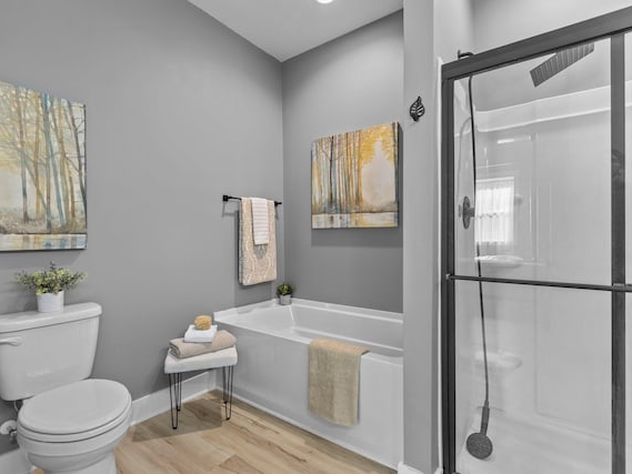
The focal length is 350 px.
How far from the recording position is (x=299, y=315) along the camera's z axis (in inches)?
125

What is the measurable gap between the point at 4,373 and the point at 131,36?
197 cm

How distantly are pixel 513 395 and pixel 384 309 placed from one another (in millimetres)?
1283

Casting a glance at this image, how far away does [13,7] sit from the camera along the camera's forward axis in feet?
5.61

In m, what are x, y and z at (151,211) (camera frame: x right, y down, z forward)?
(-1.07, -0.17, 2.29)

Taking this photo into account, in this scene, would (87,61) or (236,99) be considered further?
(236,99)

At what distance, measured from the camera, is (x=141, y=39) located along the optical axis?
2233mm

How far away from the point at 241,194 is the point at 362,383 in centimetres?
176

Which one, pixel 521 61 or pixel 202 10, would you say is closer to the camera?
pixel 521 61

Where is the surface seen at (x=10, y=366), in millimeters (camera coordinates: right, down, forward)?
(-1360, 578, 1554)

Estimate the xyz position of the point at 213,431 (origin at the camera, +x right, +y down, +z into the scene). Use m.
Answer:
(-0.61, 1.16, 2.11)

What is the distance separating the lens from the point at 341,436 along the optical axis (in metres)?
1.98

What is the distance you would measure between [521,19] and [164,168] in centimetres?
249

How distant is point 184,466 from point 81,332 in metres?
0.86

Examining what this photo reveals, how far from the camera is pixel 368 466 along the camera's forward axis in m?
1.81

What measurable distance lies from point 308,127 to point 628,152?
234 centimetres

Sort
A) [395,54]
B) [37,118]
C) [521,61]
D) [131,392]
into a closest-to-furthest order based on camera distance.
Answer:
[521,61] < [37,118] < [131,392] < [395,54]

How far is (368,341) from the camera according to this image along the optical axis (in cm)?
281

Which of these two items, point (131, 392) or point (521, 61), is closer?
point (521, 61)

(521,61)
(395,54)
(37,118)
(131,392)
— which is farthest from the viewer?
(395,54)

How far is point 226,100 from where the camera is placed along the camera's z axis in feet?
9.17

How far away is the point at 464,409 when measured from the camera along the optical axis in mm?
1653

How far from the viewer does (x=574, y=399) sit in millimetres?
1375
